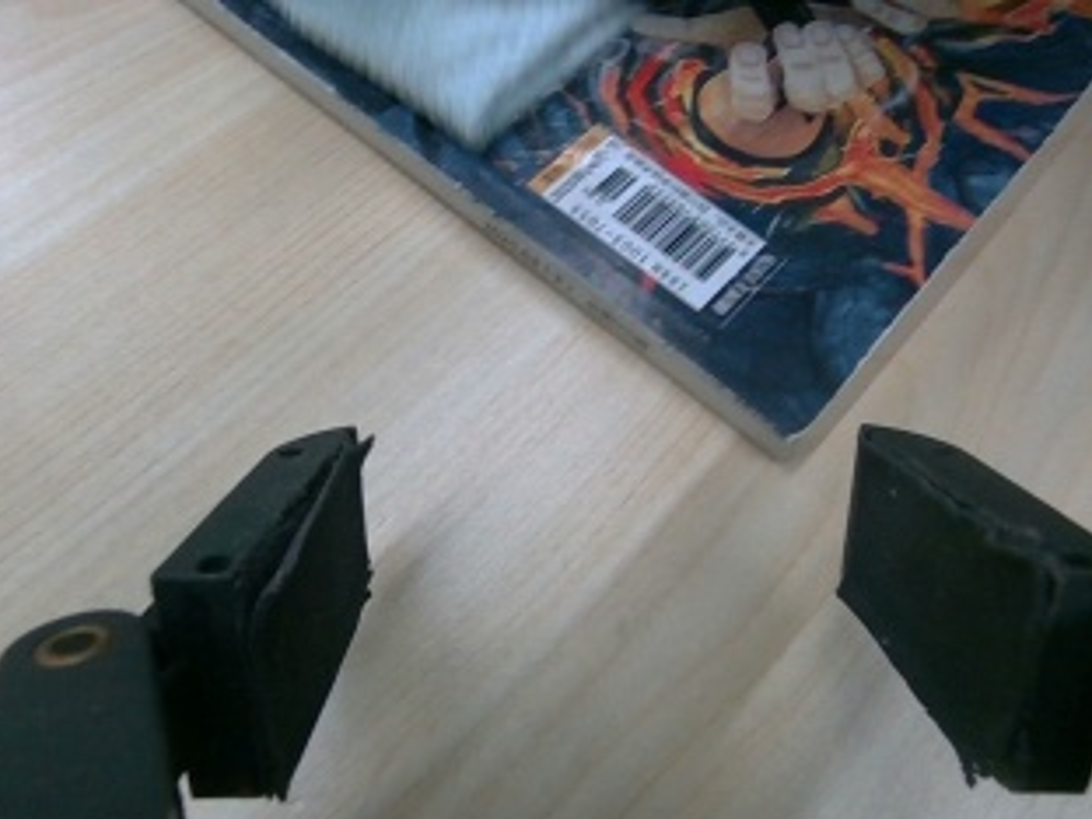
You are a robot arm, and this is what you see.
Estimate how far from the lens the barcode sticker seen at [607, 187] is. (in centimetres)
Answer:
about 13.7 cm
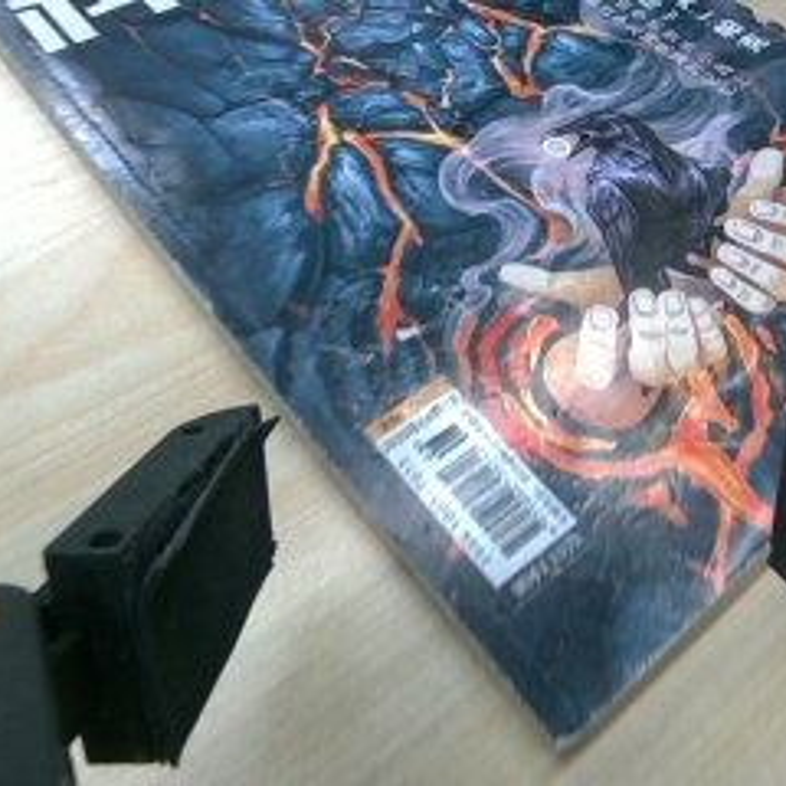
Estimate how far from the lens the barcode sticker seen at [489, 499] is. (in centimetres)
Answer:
about 13.1 cm
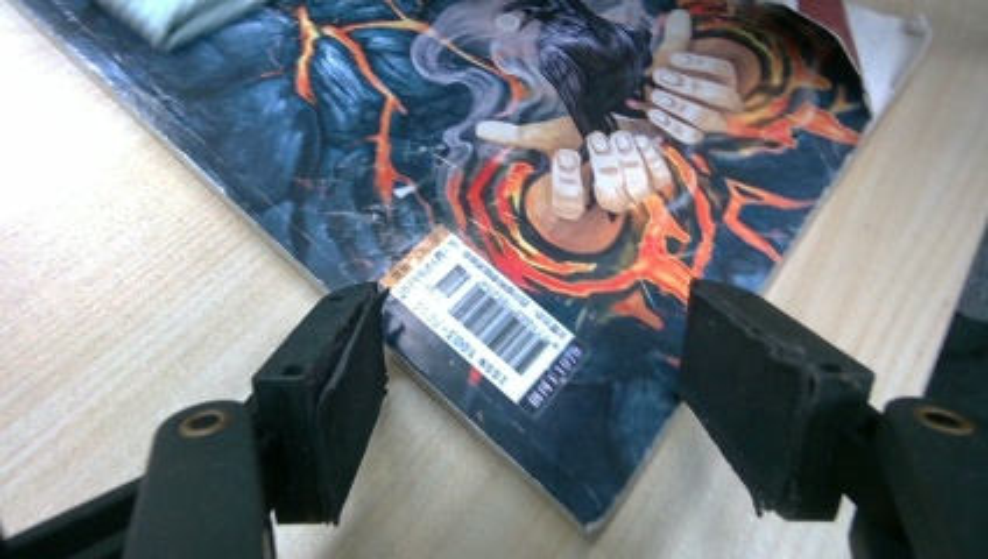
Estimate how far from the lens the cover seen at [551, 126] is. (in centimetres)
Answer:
about 13.7 cm
